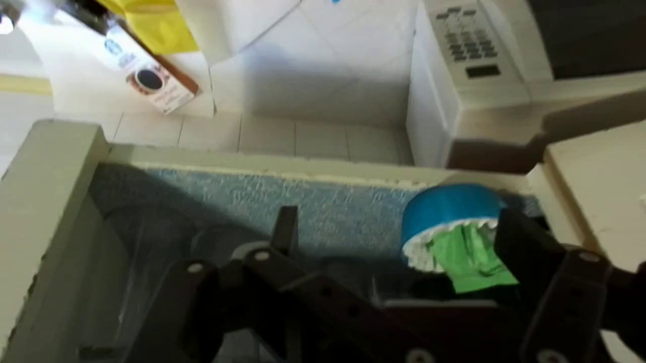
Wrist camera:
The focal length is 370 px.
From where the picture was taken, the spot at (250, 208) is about 0.369 m away.
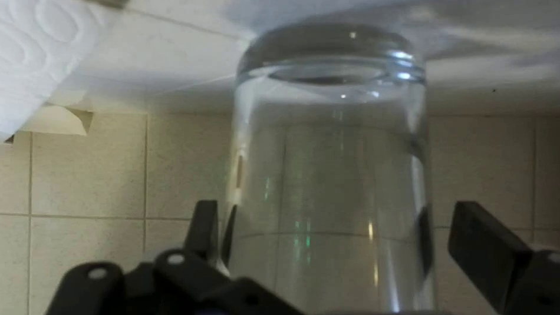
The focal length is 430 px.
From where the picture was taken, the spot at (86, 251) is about 0.374 m away.
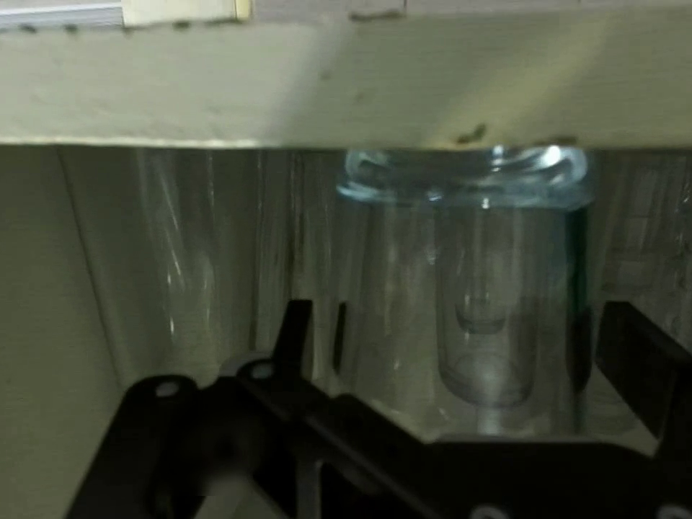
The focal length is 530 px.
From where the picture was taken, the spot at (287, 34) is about 0.086 m away.
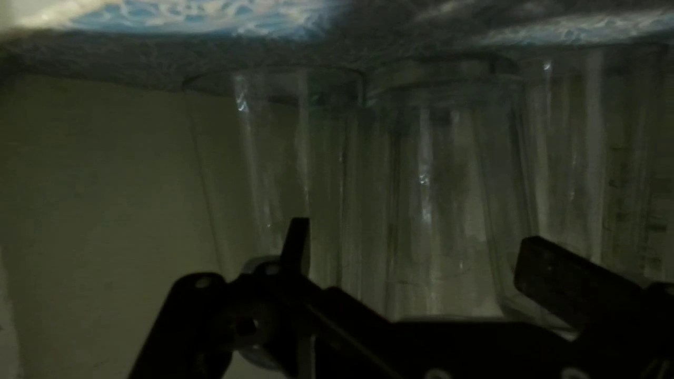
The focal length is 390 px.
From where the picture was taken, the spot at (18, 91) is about 0.130 m away.
